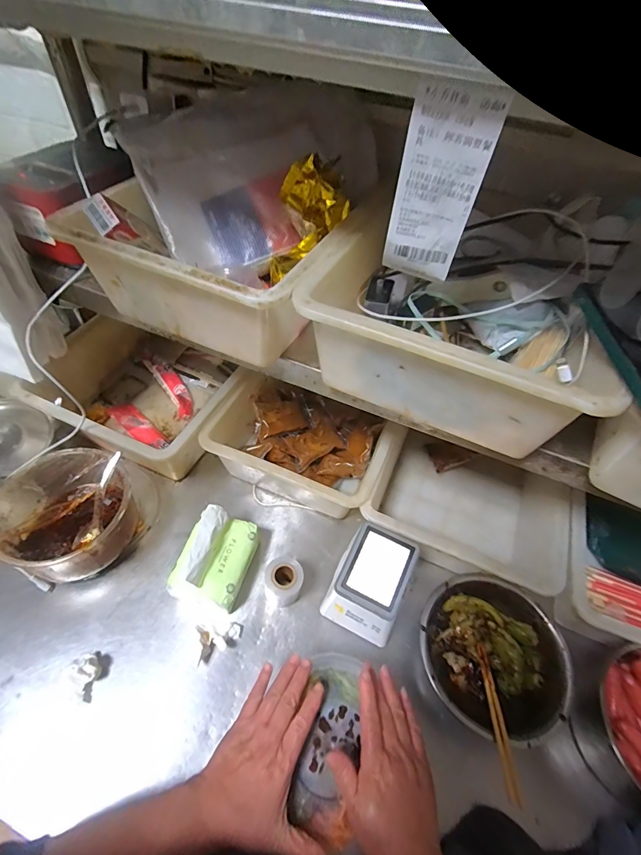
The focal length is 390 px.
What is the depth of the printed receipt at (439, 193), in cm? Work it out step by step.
Endpoints: (468, 84), (411, 274)
Physical size ~ 14.1 cm
Apparent size = sqrt((468 - 411)**2 + (274 - 84)**2) = 198 px
Depth = focal length * physical size / apparent size = 390 * 14.1 / 198 = 27.8 cm
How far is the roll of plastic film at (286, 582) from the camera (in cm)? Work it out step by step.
Endpoints: (284, 557), (284, 607)
Physical size ~ 7.0 cm
Apparent size = 607 - 557 = 50 px
Depth = focal length * physical size / apparent size = 390 * 7.0 / 50 = 54.6 cm
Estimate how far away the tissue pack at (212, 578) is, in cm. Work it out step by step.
Endpoints: (223, 509), (198, 624)
Physical size ~ 16.4 cm
Apparent size = sqrt((223 - 198)**2 + (624 - 509)**2) = 118 px
Depth = focal length * physical size / apparent size = 390 * 16.4 / 118 = 54.2 cm
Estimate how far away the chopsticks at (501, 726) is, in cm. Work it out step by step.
Endpoints: (480, 643), (518, 808)
Physical size ~ 19.6 cm
Apparent size = sqrt((518 - 480)**2 + (808 - 643)**2) = 169 px
Depth = focal length * physical size / apparent size = 390 * 19.6 / 169 = 45.2 cm
